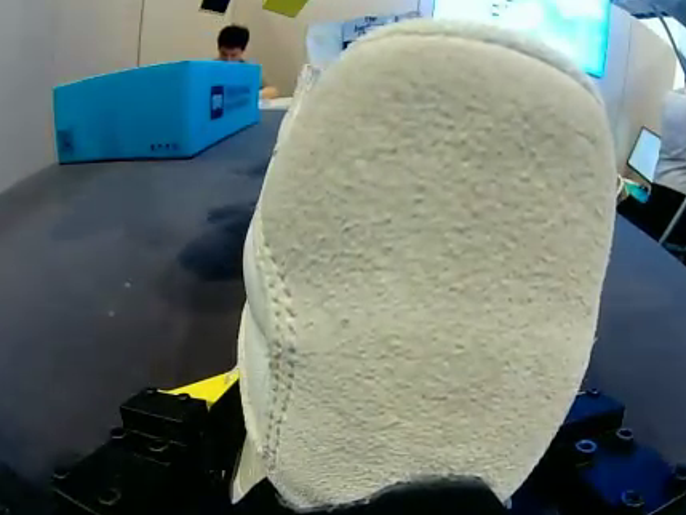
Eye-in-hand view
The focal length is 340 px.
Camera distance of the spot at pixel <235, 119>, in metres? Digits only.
0.591
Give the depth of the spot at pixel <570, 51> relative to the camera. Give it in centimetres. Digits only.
130.6
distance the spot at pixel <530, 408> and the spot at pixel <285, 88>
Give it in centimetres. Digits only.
260.9
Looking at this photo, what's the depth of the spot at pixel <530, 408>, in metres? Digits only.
0.045
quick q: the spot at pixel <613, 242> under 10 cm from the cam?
Nope
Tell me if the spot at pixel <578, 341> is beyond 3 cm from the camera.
Yep
